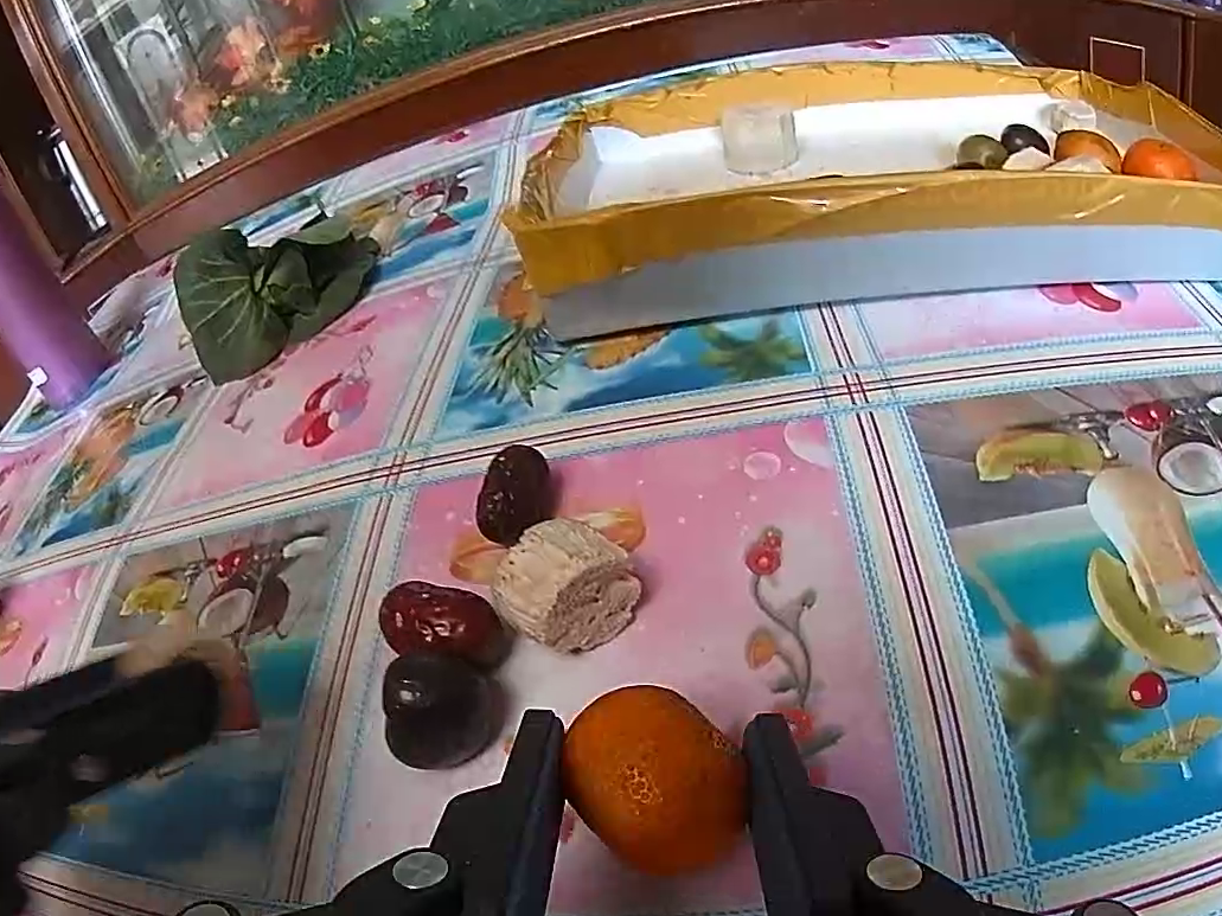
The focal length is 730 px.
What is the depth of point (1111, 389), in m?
0.179
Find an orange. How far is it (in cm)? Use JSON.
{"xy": [654, 780], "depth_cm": 10.5}
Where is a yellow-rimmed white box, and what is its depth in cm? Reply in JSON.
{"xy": [634, 229], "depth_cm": 20.9}
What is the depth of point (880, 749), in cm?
13.5
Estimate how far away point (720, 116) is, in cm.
31.0
